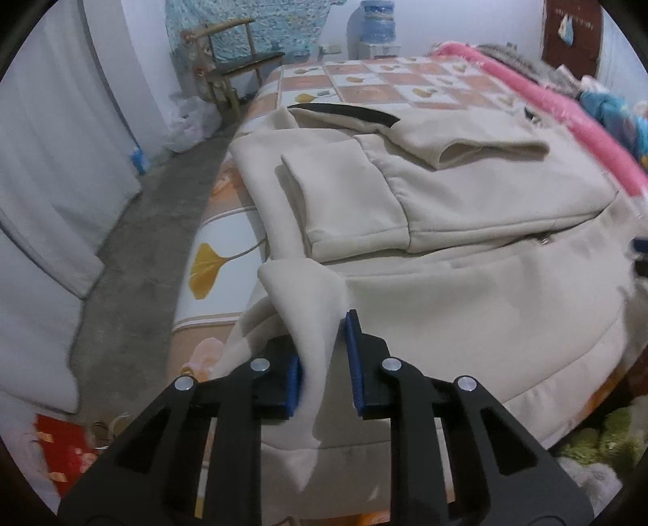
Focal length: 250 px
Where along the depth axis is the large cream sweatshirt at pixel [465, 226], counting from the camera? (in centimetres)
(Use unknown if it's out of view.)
14.5 cm.

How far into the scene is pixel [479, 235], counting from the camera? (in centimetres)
14.2 cm.

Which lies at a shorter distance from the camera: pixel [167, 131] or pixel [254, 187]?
Pixel [254, 187].

